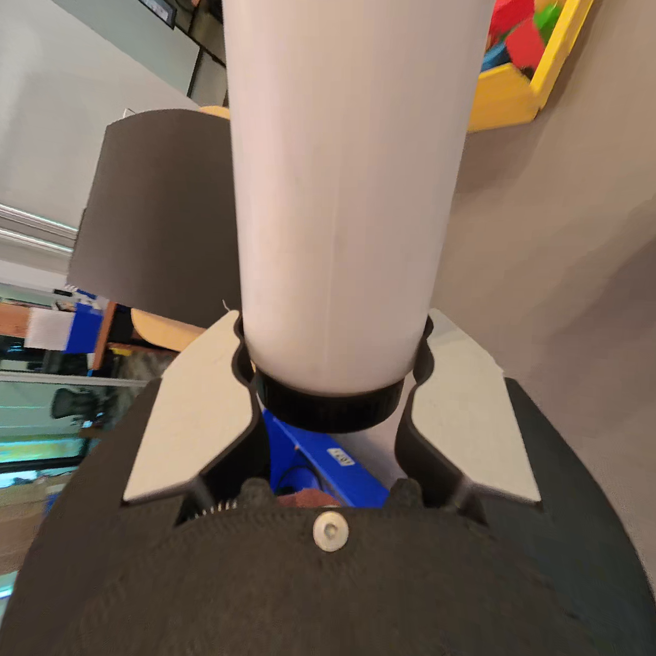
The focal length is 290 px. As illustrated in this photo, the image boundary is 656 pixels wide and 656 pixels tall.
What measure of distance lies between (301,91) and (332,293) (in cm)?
4.6

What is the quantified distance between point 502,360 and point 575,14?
0.392m

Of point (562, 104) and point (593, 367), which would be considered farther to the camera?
point (562, 104)

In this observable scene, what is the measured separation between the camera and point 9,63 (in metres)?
2.958

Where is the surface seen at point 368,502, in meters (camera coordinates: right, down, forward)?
(0.051, 0.223, 0.360)

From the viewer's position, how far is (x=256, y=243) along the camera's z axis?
84mm

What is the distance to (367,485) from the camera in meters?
0.398

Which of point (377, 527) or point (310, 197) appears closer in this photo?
point (377, 527)

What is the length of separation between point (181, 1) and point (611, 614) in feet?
25.504

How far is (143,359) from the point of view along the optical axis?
469.1 cm

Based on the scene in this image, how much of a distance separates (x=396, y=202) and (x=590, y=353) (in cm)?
33.2

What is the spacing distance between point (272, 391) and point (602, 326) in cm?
34.7

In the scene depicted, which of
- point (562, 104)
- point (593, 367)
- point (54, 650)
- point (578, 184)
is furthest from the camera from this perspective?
point (562, 104)

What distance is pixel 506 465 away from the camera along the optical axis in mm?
62

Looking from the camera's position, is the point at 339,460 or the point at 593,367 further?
the point at 339,460

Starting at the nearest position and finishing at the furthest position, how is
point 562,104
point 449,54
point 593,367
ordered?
point 449,54 → point 593,367 → point 562,104

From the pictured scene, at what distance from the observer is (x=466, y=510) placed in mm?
60

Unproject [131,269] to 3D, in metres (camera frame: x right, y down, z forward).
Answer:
(-0.282, -0.082, 0.416)

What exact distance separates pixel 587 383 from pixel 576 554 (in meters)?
0.321

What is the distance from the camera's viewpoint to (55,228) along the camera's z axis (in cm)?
329.1

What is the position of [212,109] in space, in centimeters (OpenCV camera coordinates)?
(-16.0, -30.0, 40.4)

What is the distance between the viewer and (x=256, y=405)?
0.077 meters

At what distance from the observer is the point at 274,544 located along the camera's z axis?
0.154 feet
